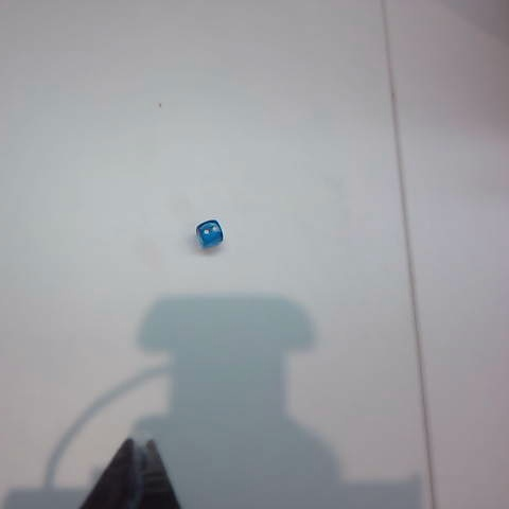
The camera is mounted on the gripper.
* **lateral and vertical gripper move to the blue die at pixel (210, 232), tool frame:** 0.019 m right / 0.041 m down
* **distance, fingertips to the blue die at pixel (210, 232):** 0.166 m
